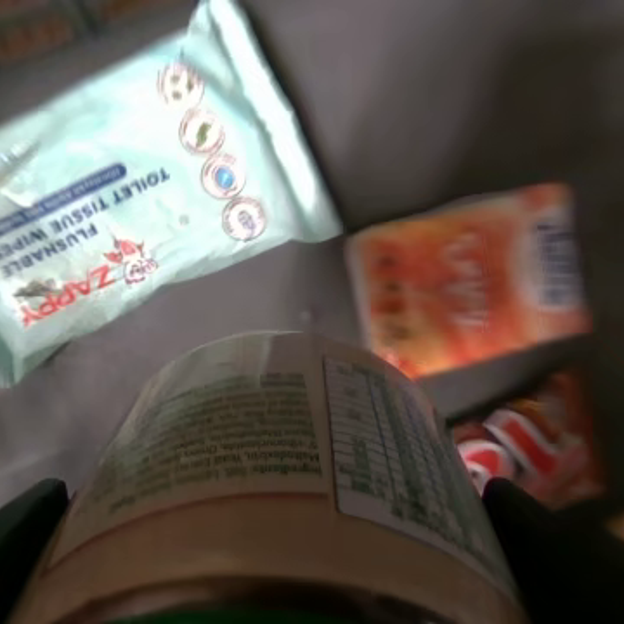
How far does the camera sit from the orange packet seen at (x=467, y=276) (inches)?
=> 7.3in
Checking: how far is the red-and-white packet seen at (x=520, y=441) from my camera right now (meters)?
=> 0.208m
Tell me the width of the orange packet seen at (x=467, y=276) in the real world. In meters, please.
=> 0.054m
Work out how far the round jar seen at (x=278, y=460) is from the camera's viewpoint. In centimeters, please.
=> 6.9cm
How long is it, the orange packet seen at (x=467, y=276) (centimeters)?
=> 7.8cm
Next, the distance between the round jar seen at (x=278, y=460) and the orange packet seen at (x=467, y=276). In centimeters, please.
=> 13.7cm
